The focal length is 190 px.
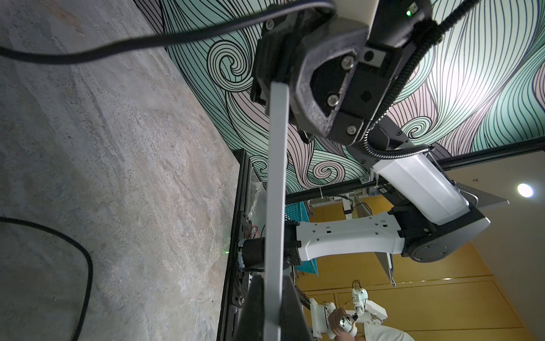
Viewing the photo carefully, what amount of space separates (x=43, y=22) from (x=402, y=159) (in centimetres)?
43.7

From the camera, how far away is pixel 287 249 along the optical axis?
39.6 cm

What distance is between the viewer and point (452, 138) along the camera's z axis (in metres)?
0.605

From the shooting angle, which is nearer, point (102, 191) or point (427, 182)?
point (102, 191)

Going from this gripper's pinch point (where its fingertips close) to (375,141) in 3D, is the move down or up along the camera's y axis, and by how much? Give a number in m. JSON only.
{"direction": "up", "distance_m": 0.088}

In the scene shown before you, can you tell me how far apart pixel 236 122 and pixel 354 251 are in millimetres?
441

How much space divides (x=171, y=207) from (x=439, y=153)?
823mm

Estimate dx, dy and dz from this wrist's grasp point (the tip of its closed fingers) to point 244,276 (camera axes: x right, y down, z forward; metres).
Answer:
(-0.056, 0.170, 0.344)

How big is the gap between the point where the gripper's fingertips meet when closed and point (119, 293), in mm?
203

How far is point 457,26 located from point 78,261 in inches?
28.50

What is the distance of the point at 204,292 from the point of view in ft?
1.072

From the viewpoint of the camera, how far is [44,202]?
163 millimetres

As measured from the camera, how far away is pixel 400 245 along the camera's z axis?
365 mm

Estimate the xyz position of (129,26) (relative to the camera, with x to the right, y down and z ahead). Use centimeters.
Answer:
(-21.5, -21.3, 29.5)

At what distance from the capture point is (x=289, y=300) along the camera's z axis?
2.90 inches

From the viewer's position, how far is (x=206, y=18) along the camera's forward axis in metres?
0.395

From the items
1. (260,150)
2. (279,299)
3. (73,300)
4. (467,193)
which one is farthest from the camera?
(260,150)

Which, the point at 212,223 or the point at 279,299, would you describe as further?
the point at 212,223

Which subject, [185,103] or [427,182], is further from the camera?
[185,103]

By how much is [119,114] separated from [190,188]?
0.149 metres

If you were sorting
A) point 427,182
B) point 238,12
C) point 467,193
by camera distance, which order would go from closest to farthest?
point 427,182 → point 467,193 → point 238,12

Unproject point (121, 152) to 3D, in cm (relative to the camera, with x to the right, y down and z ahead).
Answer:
(-18.2, -2.4, 23.5)

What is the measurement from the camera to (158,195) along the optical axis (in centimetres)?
27.5

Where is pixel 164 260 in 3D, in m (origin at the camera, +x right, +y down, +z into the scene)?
(-0.144, 0.112, 0.264)

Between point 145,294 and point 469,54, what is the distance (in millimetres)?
758

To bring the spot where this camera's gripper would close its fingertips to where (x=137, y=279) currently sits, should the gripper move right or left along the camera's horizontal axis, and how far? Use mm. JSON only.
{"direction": "left", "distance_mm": 153}

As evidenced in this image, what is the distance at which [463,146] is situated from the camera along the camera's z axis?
63.0 cm
